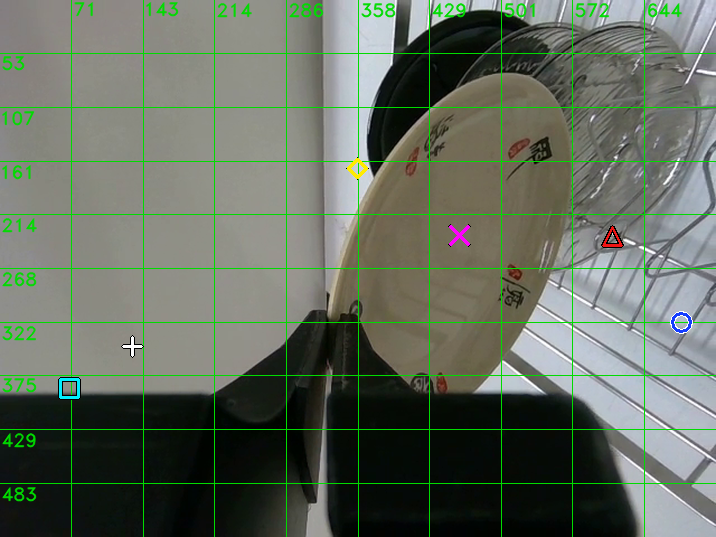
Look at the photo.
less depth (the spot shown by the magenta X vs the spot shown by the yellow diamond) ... The spot shown by the magenta X
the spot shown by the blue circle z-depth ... 0.311 m
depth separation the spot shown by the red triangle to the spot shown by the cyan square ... 0.267 m
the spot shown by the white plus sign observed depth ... 0.627 m
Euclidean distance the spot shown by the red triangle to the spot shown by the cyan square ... 0.672 m
